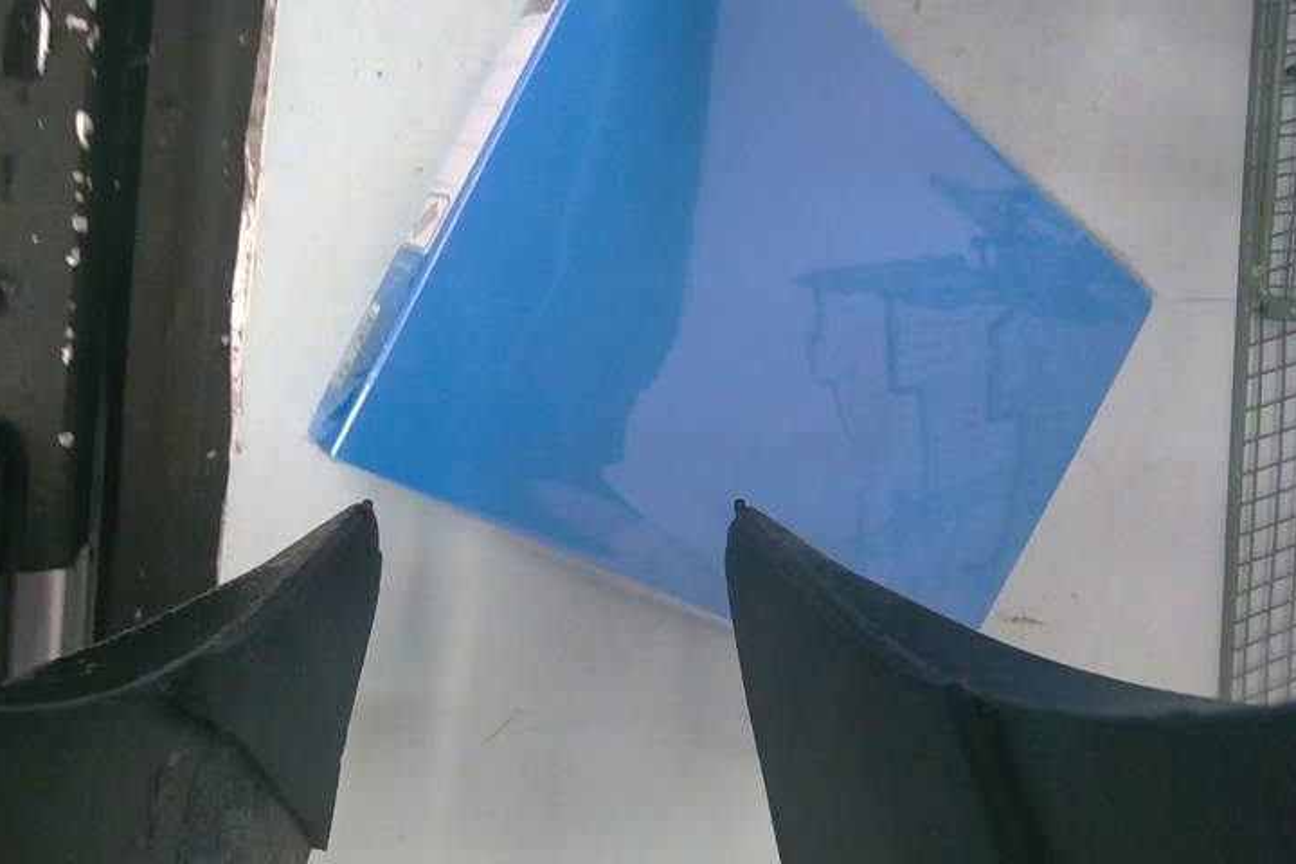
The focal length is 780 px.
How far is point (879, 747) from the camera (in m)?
0.079
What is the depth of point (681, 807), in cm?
24.8
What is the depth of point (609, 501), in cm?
20.7
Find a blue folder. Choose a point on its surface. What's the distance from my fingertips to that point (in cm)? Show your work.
Where the fingertips would meet: at (550, 520), depth ≈ 14.9 cm
Blue folder: at (740, 296), depth ≈ 21.1 cm
Forward = object depth − fingertip depth = 21.1 − 14.9 = 6.2 cm
Right of the fingertips ≈ 5.1 cm
Down from the fingertips ≈ -5.4 cm
Straight-line distance = √(forward² + right² + down²) = √(6.2² + 5.1² + (-5.4)²) = 9.7 cm
